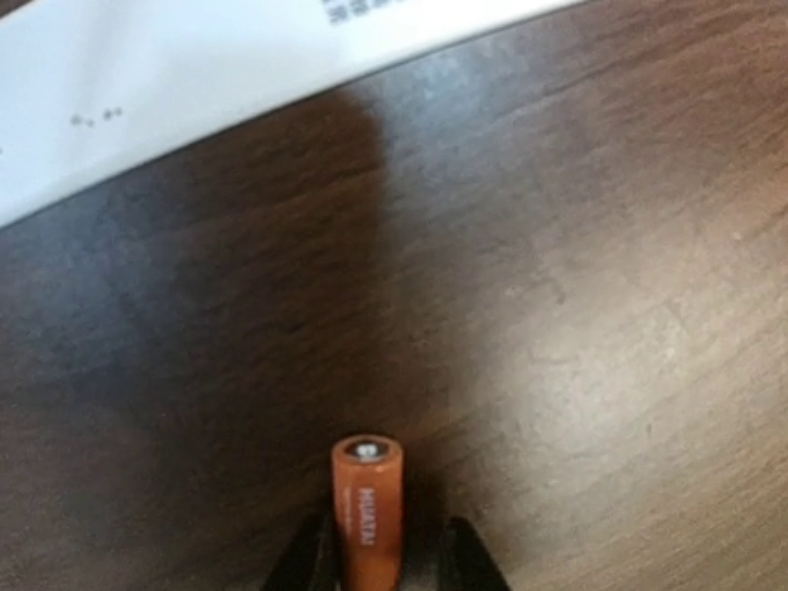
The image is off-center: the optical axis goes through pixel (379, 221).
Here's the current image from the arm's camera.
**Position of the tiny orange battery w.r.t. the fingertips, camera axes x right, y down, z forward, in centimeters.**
[-0.3, -1.8, -0.8]

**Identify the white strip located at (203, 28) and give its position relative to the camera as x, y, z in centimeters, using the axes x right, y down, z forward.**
[-2.3, -2.5, 7.7]

